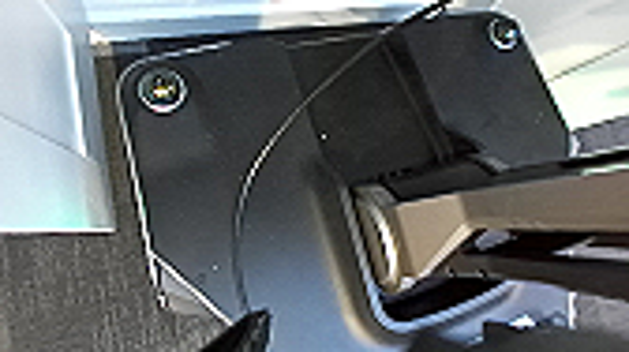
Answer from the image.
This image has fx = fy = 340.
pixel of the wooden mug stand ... can't see any wooden mug stand
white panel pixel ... 43,140
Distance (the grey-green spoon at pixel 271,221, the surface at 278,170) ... not in view
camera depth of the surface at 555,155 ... 21 inches
